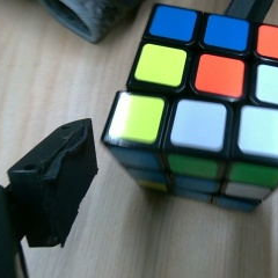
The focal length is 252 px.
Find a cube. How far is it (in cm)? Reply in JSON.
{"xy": [206, 116], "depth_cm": 6.9}
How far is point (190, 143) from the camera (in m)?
0.066
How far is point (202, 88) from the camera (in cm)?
7.2
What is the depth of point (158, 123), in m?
0.068
